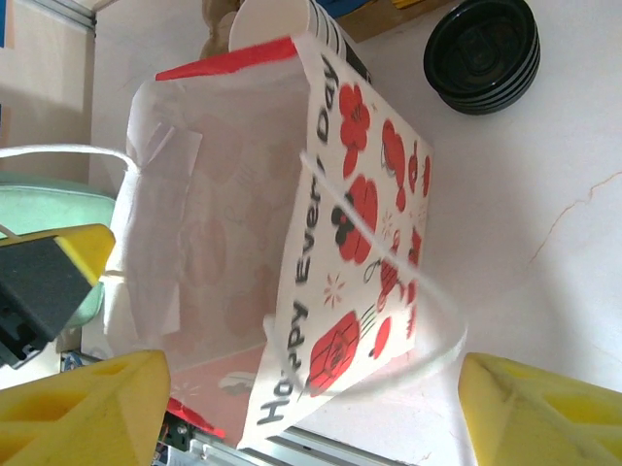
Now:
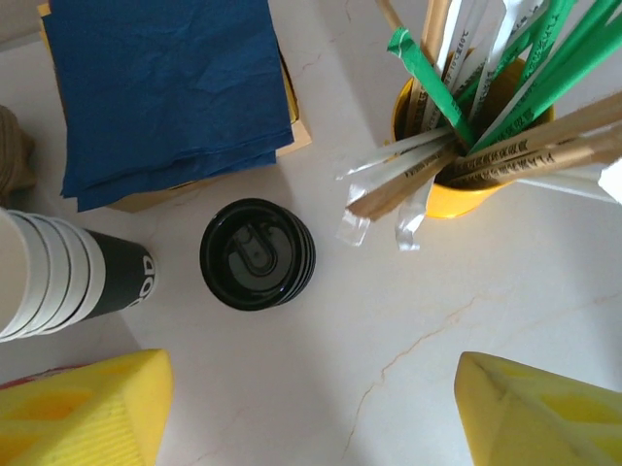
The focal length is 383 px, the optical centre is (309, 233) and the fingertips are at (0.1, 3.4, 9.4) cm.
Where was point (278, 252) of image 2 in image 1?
[502, 55]
